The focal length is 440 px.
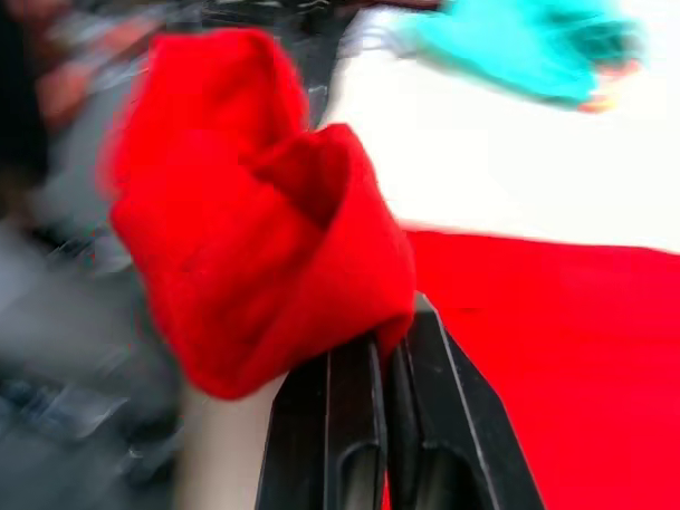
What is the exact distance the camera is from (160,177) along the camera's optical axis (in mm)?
93

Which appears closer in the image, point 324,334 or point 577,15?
point 324,334

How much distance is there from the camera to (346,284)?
2.54 inches

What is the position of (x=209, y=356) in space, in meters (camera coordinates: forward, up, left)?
(0.072, -0.017, 0.021)

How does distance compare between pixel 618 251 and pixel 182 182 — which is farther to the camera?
pixel 618 251

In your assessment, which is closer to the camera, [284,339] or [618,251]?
[284,339]

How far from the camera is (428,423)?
2.35 inches

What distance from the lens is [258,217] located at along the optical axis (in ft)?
0.278

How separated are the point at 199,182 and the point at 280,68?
42 mm

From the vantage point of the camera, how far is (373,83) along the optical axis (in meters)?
0.389

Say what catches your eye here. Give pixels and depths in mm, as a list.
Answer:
- t-shirt [267, 243]: 80 mm

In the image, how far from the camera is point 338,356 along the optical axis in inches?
2.53

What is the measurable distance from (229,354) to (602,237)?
0.305m

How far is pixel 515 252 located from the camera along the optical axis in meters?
0.274

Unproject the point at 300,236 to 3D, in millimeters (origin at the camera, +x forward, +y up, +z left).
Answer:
(82, 4, 7)

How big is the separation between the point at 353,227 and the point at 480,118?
349 mm

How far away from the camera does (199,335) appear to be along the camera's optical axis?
0.074 meters
